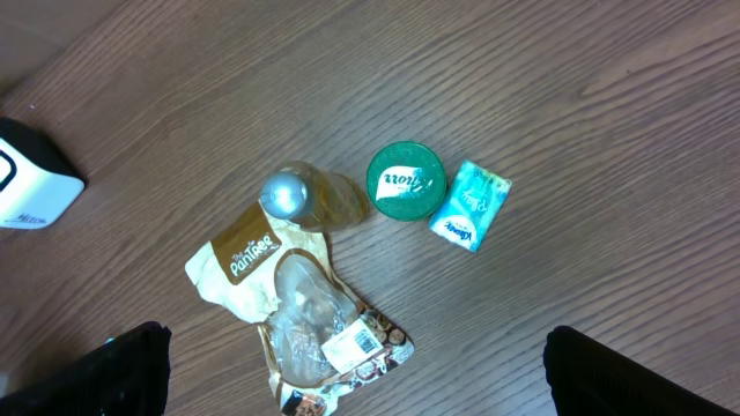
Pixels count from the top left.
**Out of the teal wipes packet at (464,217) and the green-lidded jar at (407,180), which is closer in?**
It looks like the green-lidded jar is nearer.

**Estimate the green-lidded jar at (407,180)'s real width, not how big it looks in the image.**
I'd estimate 63 millimetres.

